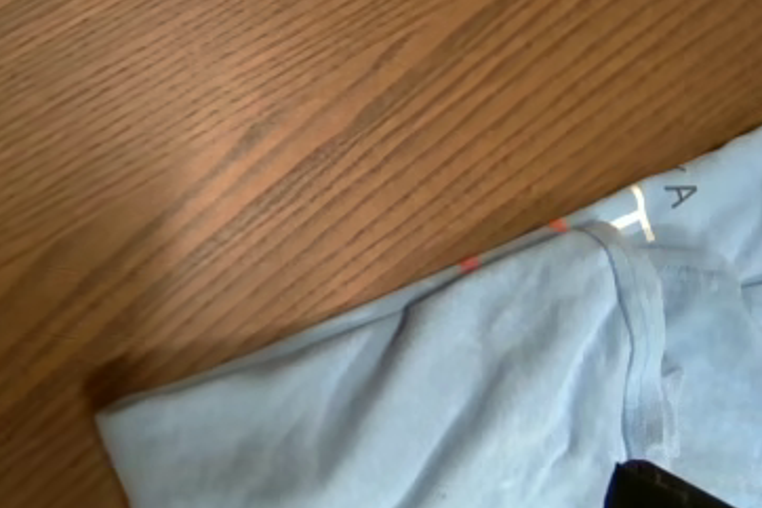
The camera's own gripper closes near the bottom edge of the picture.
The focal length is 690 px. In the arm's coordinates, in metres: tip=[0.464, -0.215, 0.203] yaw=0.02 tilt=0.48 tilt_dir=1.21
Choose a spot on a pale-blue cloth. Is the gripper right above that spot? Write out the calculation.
Pale-blue cloth: at (367, 473)
Going straight down, the gripper lands at: (188, 311)
Offset right in the picture ≈ 0.079 m
Offset up in the picture ≈ -0.071 m
Picture right, in the arm's axes = (cos(yaw), sin(yaw)) = (cos(0.02), sin(0.02)) = (1.000, 0.020)
Picture up, in the arm's axes = (-sin(yaw), cos(yaw)) = (-0.020, 1.000)
Move = offset right × picture right + offset up × picture up = 0.079 × (1.000, 0.020) + (-0.071) × (-0.020, 1.000) = (0.080, -0.069) m
Goal = tip + move = (0.464, -0.215) + (0.080, -0.069) = (0.544, -0.284) m
Distance to move = √(0.080² + (-0.069)²) = 0.106 m
Lined up (within 0.02 m)? 0.106 ≥ 0.02, so no
